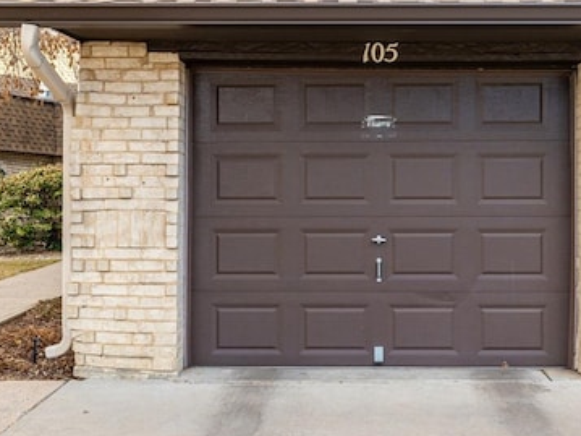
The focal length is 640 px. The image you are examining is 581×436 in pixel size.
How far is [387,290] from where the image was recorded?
17.1ft

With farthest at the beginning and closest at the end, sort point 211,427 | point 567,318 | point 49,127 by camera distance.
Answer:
point 49,127 > point 567,318 > point 211,427

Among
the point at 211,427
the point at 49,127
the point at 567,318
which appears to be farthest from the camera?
the point at 49,127

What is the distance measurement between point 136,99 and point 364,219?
204 cm

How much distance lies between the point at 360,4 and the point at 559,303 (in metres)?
2.87

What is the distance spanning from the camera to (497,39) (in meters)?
4.77

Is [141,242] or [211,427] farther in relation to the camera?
[141,242]

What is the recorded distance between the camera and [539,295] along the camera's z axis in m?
5.07

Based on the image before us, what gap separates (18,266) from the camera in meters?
11.5

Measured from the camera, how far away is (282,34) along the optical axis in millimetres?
4866

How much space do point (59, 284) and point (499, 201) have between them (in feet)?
21.8

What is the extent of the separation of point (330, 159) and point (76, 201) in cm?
203

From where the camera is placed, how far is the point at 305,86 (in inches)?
206

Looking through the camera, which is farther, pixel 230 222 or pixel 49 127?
pixel 49 127

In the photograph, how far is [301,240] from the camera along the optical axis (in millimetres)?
5287

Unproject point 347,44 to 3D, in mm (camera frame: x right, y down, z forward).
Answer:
(452, -1372, 4987)

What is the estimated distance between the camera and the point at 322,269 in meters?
5.28

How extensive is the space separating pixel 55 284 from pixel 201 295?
189 inches

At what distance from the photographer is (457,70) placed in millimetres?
5094

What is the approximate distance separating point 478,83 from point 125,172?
2.92m

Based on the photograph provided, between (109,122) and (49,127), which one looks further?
(49,127)

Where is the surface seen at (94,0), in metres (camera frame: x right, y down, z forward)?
(-1.35, -1.51, 4.53)

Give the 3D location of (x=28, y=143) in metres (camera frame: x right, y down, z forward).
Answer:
(-6.17, -1.78, 15.74)
